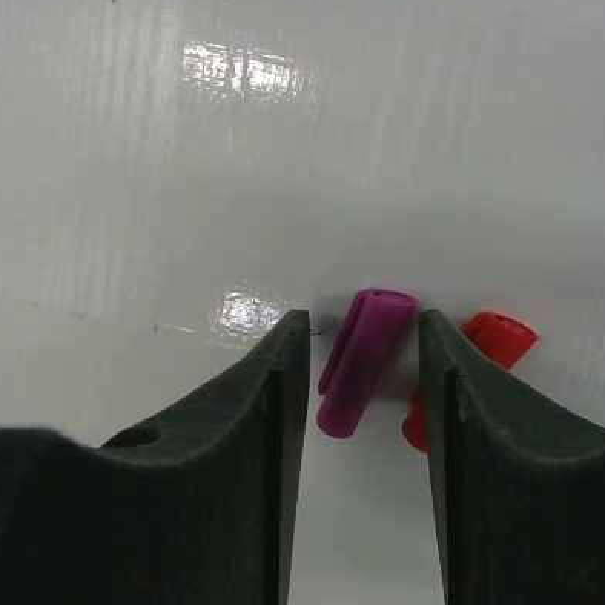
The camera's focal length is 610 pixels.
[request] Taking horizontal pixel position as a number rising toward the right, does the red cap near column 502, row 338 score higher than the pink cap near column 380, row 312?
[reply] yes
[request] If a zoomed-in crop is centered on the pink cap near column 380, row 312 and I want it on the red cap near column 502, row 338 instead, which way do I slide the crop, left or right?
[reply] right
